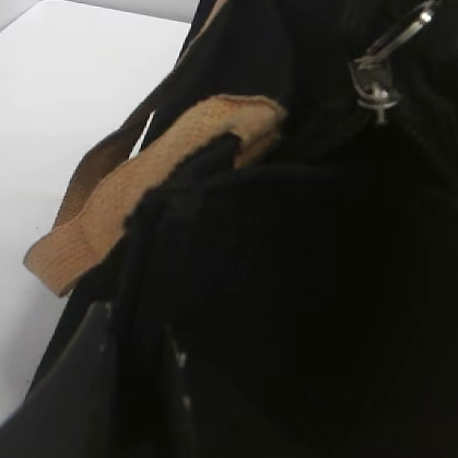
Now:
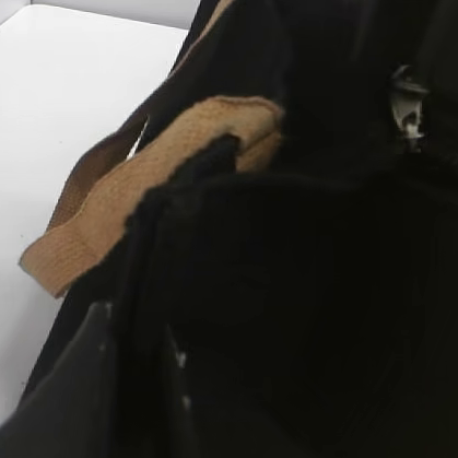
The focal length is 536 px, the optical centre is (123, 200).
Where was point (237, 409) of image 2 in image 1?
on the gripper
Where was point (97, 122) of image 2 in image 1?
[110, 119]
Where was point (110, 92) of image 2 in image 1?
[124, 88]
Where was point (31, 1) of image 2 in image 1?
out of view
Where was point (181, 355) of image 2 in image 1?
on the gripper
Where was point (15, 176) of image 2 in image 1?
[29, 171]
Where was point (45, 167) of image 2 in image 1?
[58, 163]
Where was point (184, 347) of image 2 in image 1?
on the gripper
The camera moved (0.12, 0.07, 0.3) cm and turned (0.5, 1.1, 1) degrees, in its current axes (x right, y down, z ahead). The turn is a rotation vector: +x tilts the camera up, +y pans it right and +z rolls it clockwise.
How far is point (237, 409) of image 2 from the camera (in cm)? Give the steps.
Match in image 1: it moves with the camera, so can't triangulate
Depth by eye ≈ 7.9 cm
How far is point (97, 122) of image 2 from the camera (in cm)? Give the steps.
Match in image 1: (110, 119)
Lens distortion: small
Without the rotation = (110, 119) rotated by (-0.5, -1.1, -1) degrees = (98, 124)
Shift in y = 124 − 122 = 2 px, too small to triangulate
Depth by eye ≈ 45.8 cm
